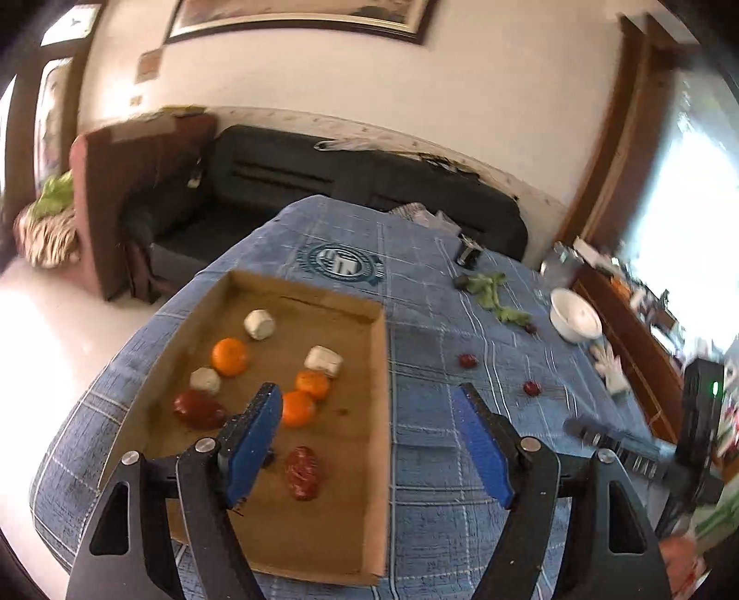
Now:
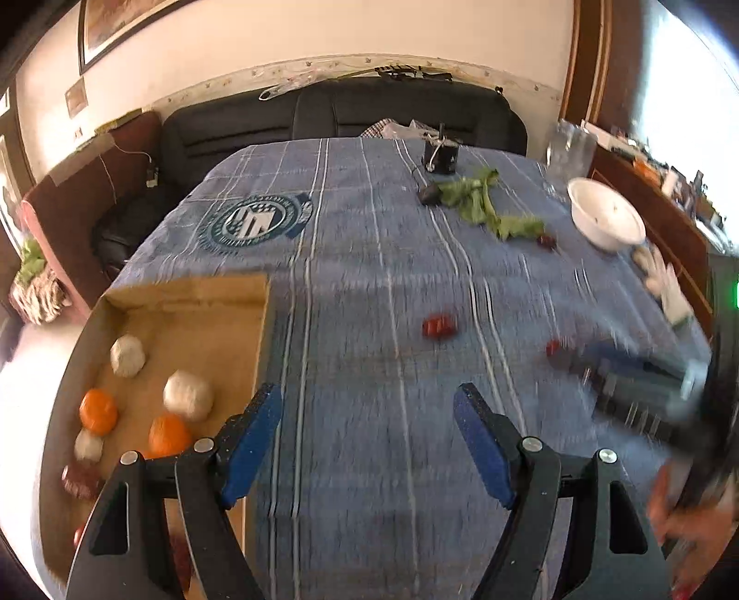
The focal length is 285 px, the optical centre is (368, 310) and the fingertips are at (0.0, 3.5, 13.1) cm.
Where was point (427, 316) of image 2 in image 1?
[461, 353]
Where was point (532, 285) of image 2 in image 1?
[518, 352]
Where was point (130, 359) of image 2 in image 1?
[266, 328]
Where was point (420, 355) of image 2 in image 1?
[456, 374]
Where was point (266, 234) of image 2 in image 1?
[354, 277]
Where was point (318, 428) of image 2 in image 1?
[403, 399]
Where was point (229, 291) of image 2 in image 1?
[351, 307]
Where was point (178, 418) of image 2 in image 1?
[323, 374]
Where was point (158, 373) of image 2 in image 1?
[287, 343]
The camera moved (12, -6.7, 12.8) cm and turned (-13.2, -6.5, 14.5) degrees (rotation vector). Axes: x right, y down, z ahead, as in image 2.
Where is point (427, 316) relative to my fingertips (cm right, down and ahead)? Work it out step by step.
Same point in image 1: (461, 353)
Lens distortion: too large to triangulate
Depth by eye ~ 23.1 cm
Right of the camera = (x - centre x) * depth / focal length = (427 - 368) * 23.1 / 285 = 4.8 cm
Down from the camera = (y - centre y) * depth / focal length = (316 - 310) * 23.1 / 285 = 0.5 cm
From the fingertips = (right, down, depth) - fingertips = (4.8, 0.5, 23.1) - (0.0, 3.5, 13.1) = (4.8, -3.0, 10.0) cm
Between the fingers? no
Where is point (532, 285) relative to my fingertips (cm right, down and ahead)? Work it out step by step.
Same point in image 1: (518, 352)
Lens distortion: large, but it has little effect on this depth
With the camera's turn undone = (518, 352) rotated by (13.2, 6.5, -14.5) degrees = (561, 241)
Shift in y = 241 - 285 = -44 px
Pixels from centre = 241 - 310 = -69 px
Depth = (focal length * move down - pixels from centre * move ahead) / shift = (285 * (-6.7) - (-69) * 12.8) / (-44) = (-1909.5 - (-883.2)) / (-44) = -1026.3 / (-44) = 23.3 cm
Right of the camera ~ 15.2 cm
Down from the camera ~ -2.3 cm
From the fingertips = (right, down, depth) - fingertips = (15.2, -2.3, 23.3) - (0.0, 3.5, 13.1) = (15.2, -5.8, 10.2) cm
Between the fingers? no
